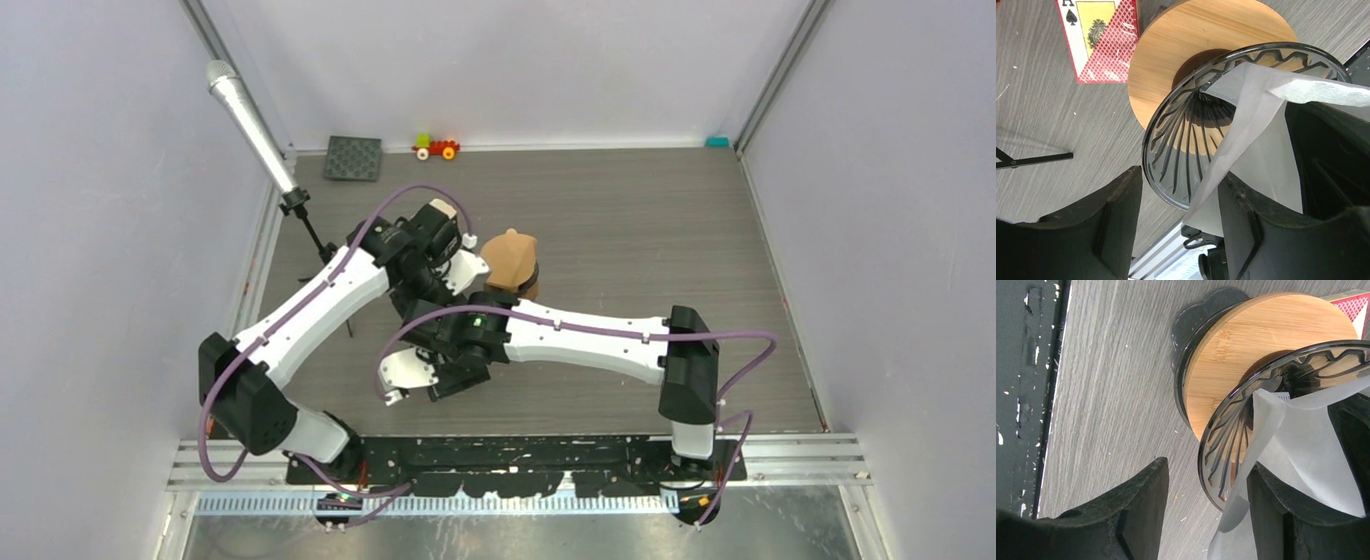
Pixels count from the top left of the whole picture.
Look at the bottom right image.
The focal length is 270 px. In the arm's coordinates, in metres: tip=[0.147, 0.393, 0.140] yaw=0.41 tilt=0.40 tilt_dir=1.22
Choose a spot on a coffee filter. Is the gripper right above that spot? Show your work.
Coffee filter: at (1307, 448)
Going straight down, the gripper lands at: (1205, 463)
Gap right in the picture ≈ 0.041 m
Gap up in the picture ≈ 0.021 m
Picture right, in the arm's axes = (cos(yaw), sin(yaw)) = (cos(0.41), sin(0.41)) = (0.917, 0.399)
Picture up, in the arm's axes = (-sin(yaw), cos(yaw)) = (-0.399, 0.917)
Move = gap right * picture right + gap up * picture up = 0.041 * (0.917, 0.399) + 0.021 * (-0.399, 0.917) = (0.029, 0.036) m
New position = tip + move = (0.147, 0.393) + (0.029, 0.036) = (0.176, 0.429) m
Length of the move = sqrt(0.029^2 + 0.036^2) = 0.046 m
Lined up (within 0.02 m)? 0.046 >= 0.02, so no
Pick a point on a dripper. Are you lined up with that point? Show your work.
Dripper: at (1231, 429)
Going straight down, the gripper lands at: (1205, 463)
Gap right in the picture ≈ 0.016 m
Gap up in the picture ≈ 0.016 m
Picture right, in the arm's axes = (cos(yaw), sin(yaw)) = (cos(0.41), sin(0.41)) = (0.917, 0.399)
Picture up, in the arm's axes = (-sin(yaw), cos(yaw)) = (-0.399, 0.917)
Move = gap right * picture right + gap up * picture up = 0.016 * (0.917, 0.399) + 0.016 * (-0.399, 0.917) = (0.008, 0.021) m
New position = tip + move = (0.147, 0.393) + (0.008, 0.021) = (0.155, 0.414) m
Length of the move = sqrt(0.008^2 + 0.021^2) = 0.022 m
Lined up (within 0.02 m)? 0.022 >= 0.02, so no
